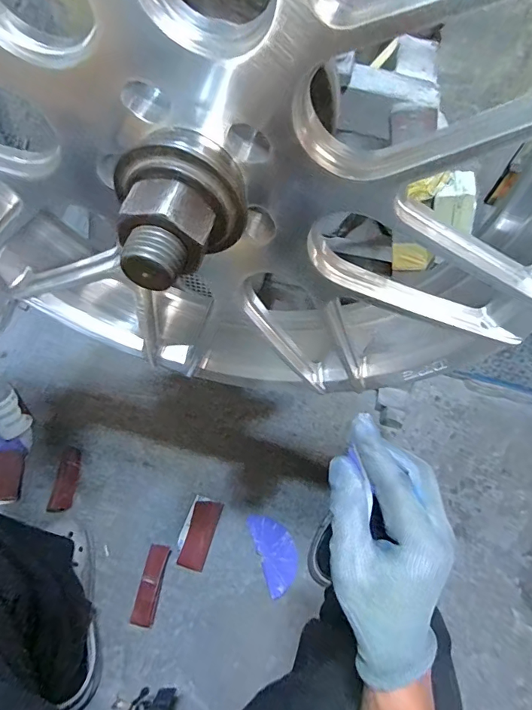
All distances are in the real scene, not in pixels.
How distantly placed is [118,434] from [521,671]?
33.93 inches

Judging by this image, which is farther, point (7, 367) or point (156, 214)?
point (7, 367)

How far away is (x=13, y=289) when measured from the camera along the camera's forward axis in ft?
1.45

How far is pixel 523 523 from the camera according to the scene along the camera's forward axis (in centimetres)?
87.6

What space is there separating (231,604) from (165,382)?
0.45 m

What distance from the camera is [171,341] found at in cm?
49.8

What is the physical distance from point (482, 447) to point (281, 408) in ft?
1.50

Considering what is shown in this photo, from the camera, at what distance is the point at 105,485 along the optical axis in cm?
82.6

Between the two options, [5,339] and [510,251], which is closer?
[510,251]

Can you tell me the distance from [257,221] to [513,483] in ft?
2.87

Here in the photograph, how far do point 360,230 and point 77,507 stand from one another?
0.90m

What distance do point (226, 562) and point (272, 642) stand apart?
5.88 inches

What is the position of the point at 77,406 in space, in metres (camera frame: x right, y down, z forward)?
(-0.386, 0.106, 0.882)

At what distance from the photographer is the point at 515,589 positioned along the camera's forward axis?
32.18 inches

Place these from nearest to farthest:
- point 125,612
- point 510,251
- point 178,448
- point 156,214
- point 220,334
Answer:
point 156,214 → point 510,251 → point 220,334 → point 125,612 → point 178,448

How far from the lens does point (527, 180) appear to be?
0.973 feet

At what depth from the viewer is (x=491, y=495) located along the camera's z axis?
0.90 metres

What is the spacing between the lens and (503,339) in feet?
1.09

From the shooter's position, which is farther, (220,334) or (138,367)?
(138,367)

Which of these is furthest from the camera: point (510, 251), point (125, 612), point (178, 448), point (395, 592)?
point (178, 448)

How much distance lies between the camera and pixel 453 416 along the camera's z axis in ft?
3.22

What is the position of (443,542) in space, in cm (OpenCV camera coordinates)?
(11.9, 12.5, 28.5)

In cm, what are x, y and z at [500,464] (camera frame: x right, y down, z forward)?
(51.5, 24.1, 93.3)
